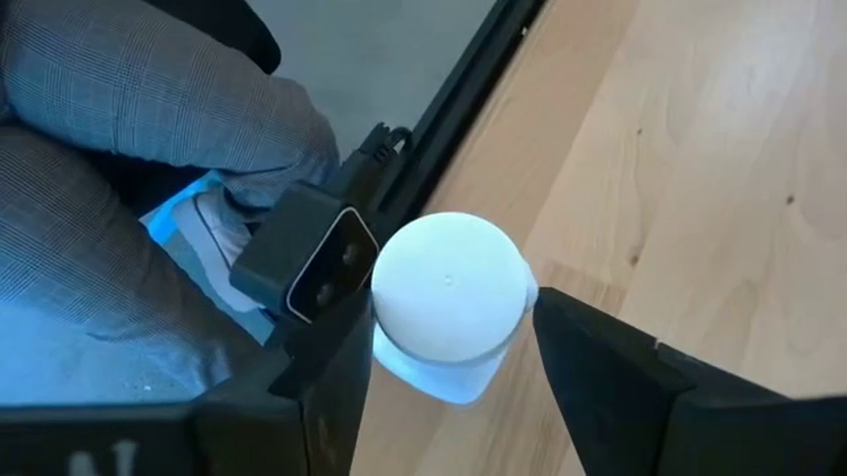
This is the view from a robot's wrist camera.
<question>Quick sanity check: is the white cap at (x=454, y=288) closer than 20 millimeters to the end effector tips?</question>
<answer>Yep.</answer>
